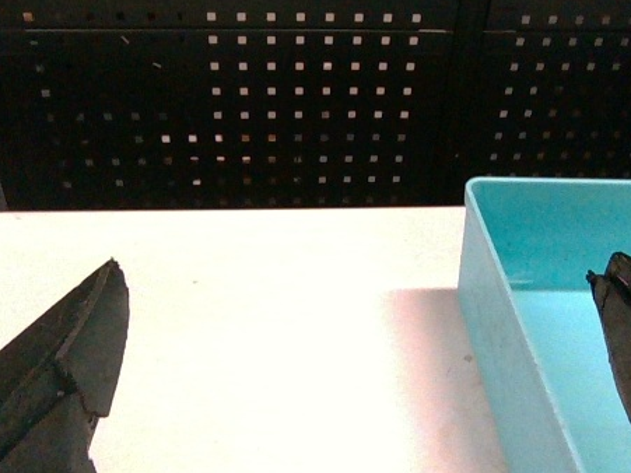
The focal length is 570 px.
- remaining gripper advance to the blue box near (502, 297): 15.1 cm
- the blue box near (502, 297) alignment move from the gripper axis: Right: 9.5 cm, down: 15.4 cm
